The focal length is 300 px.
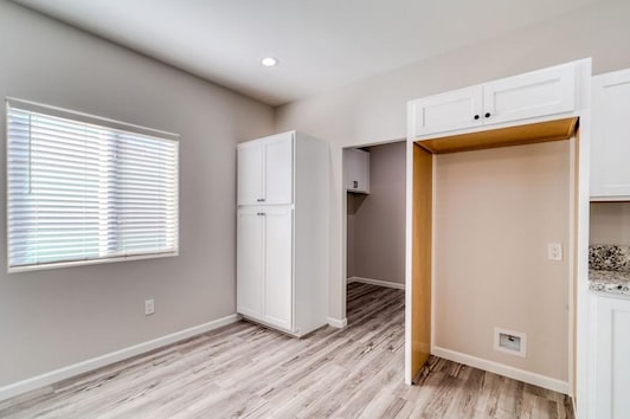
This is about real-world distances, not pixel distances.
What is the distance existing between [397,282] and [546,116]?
3.83m

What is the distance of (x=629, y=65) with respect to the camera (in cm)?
203

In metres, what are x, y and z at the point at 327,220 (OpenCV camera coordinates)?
(0.14, 0.13, 3.50)

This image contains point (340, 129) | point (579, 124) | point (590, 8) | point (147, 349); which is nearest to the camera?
point (579, 124)

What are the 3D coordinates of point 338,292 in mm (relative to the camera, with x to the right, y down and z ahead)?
(258, 949, 3437)

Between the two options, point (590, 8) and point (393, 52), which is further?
point (393, 52)

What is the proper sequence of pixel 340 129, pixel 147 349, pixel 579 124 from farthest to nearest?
pixel 340 129, pixel 147 349, pixel 579 124

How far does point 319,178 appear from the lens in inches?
134

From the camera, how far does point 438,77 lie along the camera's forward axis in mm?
2792

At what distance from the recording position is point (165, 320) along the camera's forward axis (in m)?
2.87

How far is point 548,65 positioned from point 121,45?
3402 millimetres

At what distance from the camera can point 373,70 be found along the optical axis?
3108 mm

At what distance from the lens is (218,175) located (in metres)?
3.36

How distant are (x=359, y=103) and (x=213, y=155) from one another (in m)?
1.67

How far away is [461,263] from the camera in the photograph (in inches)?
104

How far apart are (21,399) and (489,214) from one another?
12.0 feet

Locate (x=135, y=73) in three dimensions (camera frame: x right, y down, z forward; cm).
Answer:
(-160, -121, 269)

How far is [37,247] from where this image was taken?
7.02ft

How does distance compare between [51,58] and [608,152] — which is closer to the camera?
[608,152]

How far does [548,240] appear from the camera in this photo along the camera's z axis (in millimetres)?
2270

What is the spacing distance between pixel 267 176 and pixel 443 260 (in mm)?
1909

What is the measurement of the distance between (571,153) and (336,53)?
1.98 meters

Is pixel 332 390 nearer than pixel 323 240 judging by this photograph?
Yes
